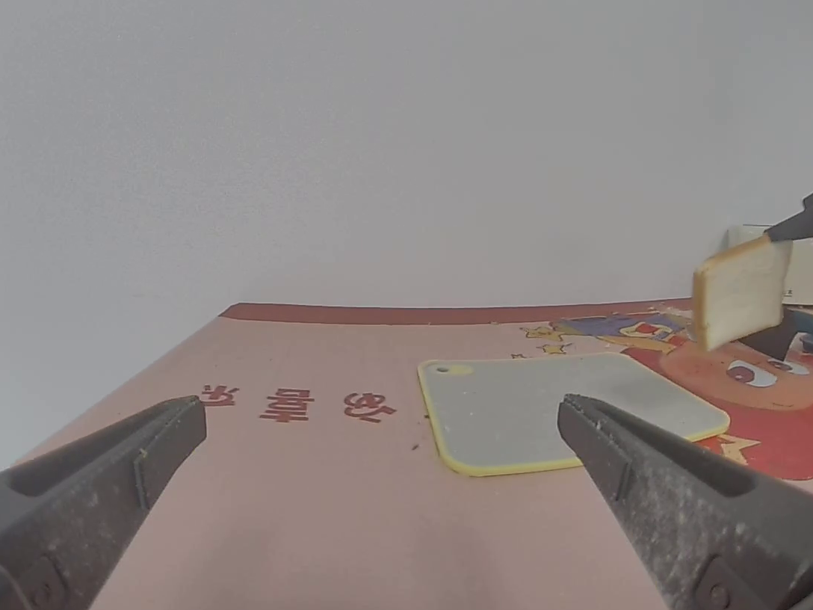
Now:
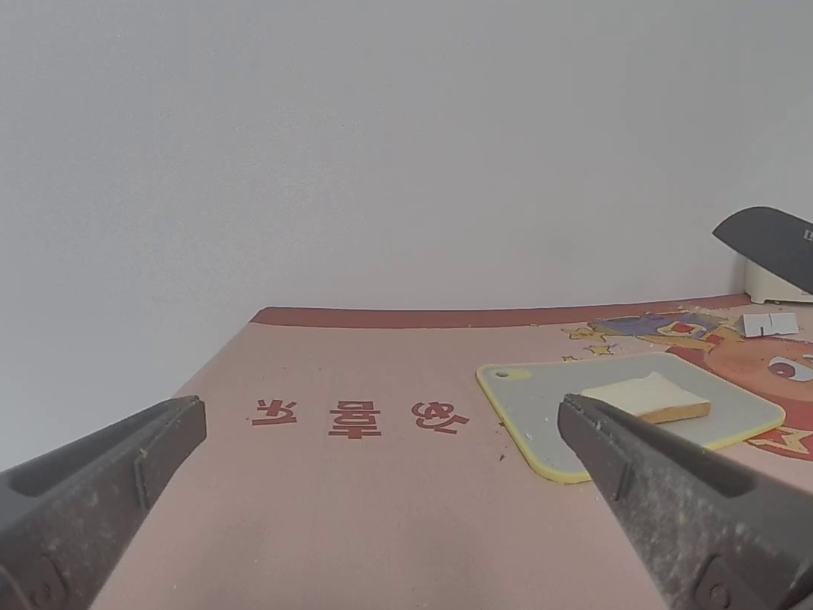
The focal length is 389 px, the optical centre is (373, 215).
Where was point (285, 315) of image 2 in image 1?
[256, 311]
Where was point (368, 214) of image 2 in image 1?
[334, 214]
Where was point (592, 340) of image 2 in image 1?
[548, 339]
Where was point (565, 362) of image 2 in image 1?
[512, 359]
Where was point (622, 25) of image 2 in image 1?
[594, 24]
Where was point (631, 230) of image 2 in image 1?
[601, 230]
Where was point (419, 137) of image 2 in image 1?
[385, 138]
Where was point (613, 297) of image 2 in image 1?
[582, 297]
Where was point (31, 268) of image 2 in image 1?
[20, 265]
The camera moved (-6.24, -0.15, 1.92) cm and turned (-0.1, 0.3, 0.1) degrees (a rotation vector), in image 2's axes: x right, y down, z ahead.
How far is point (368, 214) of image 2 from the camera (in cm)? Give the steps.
Match in image 1: (334, 214)
Lens distortion: small
Without the rotation = (334, 214) rotated by (0.1, -0.3, -0.1) degrees = (332, 213)
Shift in x = 332 - 368 = -36 px
Pixels from centre = 332 - 373 = -41 px
Depth = (focal length * move right - pixels from centre * move ahead) / shift = (389 * (-6.24) - (-41) * 1.92) / (-36) = (-2427.36 - (-78.72)) / (-36) = -2348.64 / (-36) = 65.2 cm
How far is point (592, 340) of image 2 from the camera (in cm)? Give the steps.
Match in image 1: (548, 339)
Lens distortion: too large to triangulate
Depth by eye ~ 47.9 cm
